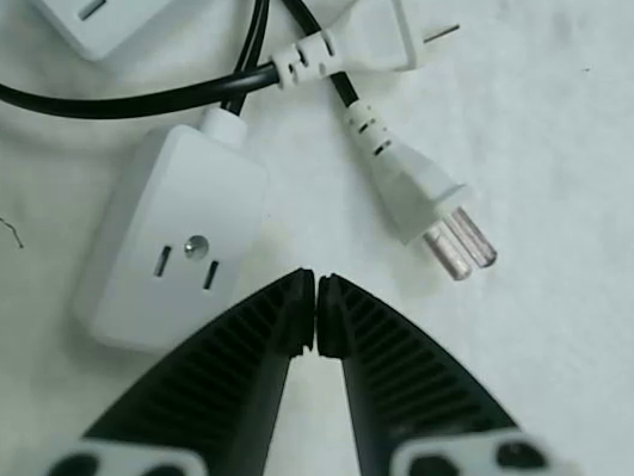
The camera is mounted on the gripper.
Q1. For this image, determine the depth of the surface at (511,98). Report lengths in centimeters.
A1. 14.6

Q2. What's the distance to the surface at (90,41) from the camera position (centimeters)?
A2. 11.9

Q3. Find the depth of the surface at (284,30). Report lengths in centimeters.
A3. 14.1

